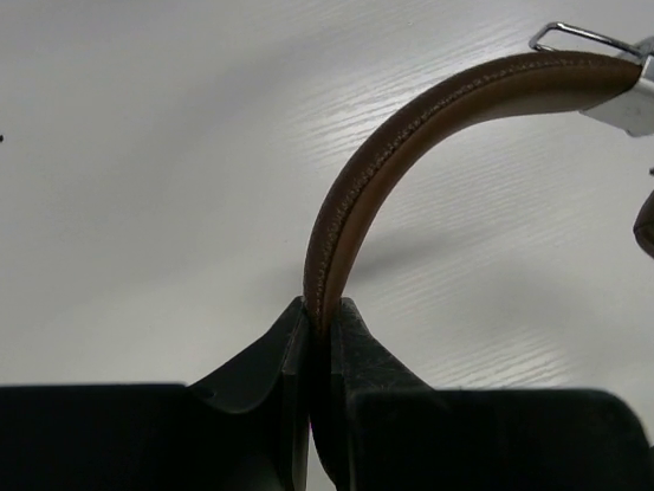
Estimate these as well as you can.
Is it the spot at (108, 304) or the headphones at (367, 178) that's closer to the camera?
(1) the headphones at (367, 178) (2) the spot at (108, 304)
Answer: (1)
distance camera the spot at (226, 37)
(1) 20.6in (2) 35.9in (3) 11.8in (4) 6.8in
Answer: (3)
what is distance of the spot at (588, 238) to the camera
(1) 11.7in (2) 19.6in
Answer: (1)
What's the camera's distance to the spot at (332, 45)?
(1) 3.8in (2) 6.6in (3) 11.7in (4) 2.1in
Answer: (3)
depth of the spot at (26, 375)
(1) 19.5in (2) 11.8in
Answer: (2)
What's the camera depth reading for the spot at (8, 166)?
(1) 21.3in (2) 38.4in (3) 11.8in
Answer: (3)
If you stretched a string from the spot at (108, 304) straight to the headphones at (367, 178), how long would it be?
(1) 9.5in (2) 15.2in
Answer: (1)
